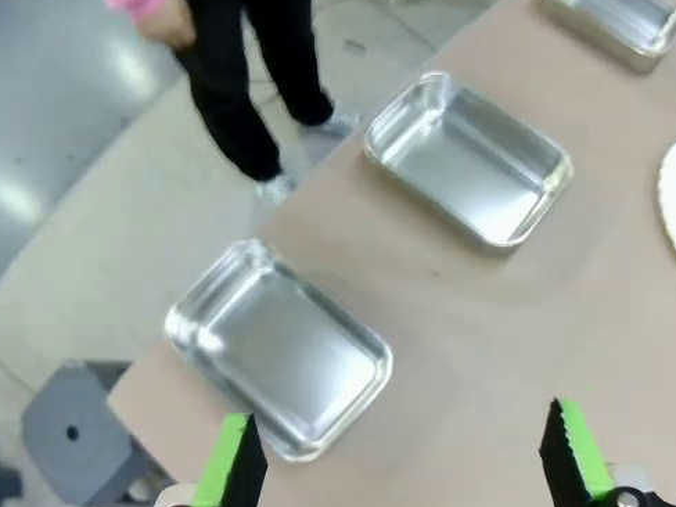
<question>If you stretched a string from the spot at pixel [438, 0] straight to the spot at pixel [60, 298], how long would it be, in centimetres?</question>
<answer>About 177 cm.</answer>
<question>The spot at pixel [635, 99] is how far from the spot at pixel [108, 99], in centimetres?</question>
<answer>Roughly 186 cm in a straight line.</answer>
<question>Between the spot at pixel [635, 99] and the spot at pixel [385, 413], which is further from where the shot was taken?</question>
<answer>It's the spot at pixel [635, 99].</answer>
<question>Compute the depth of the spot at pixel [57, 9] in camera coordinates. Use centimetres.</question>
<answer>Maybe 210 cm.</answer>
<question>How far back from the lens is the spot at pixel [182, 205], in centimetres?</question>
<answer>It's about 161 cm away.</answer>
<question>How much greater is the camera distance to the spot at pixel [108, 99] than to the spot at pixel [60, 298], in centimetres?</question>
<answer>Around 25 cm, I think.</answer>
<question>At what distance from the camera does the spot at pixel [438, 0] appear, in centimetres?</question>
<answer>Looks like 177 cm.</answer>
